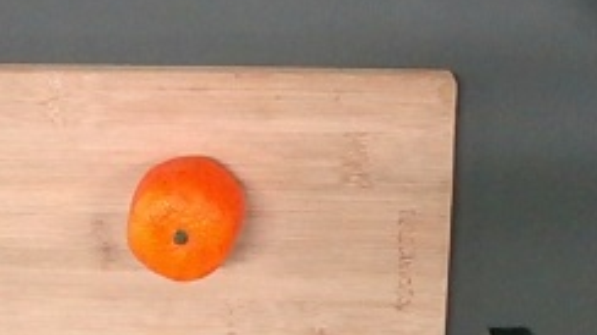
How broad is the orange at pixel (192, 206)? approximately 6.2cm
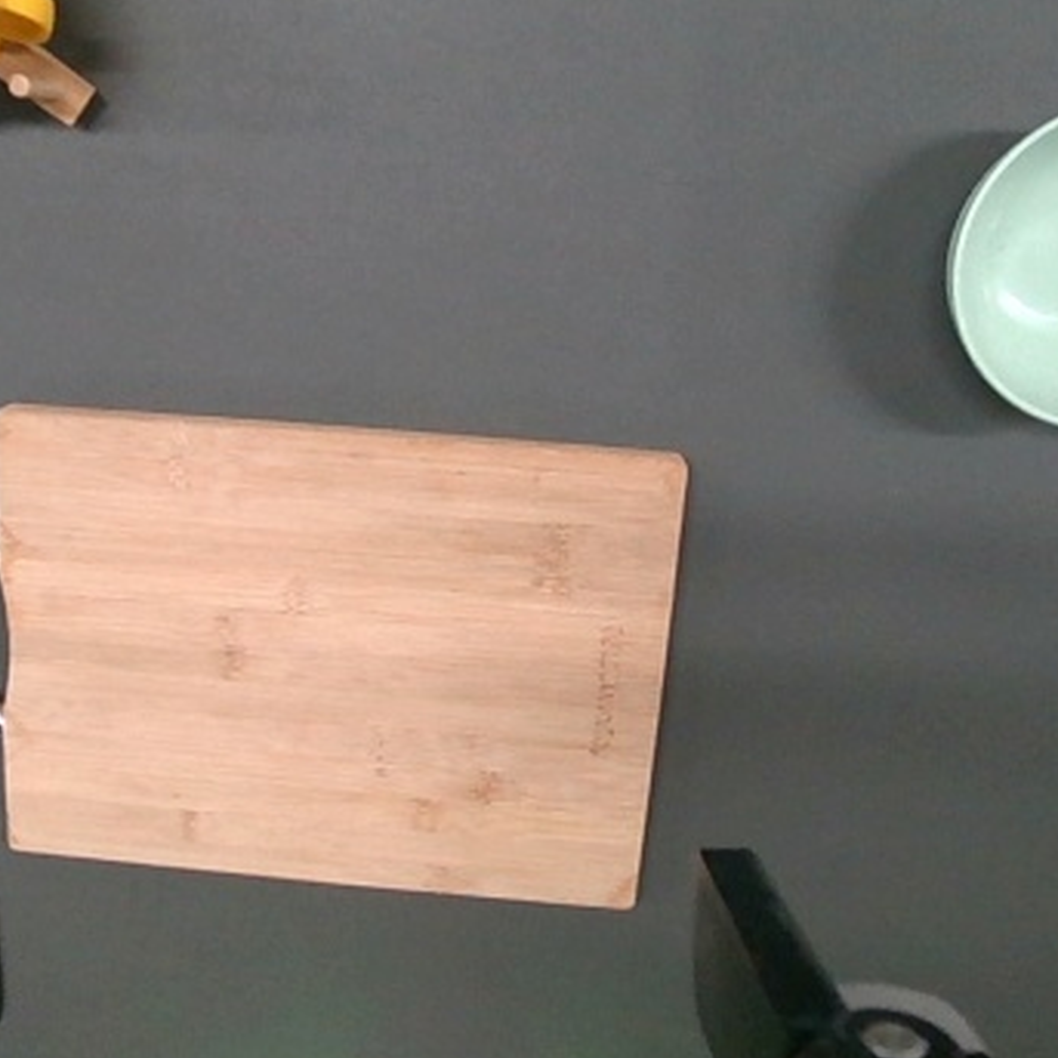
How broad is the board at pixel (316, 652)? approximately 32.3cm
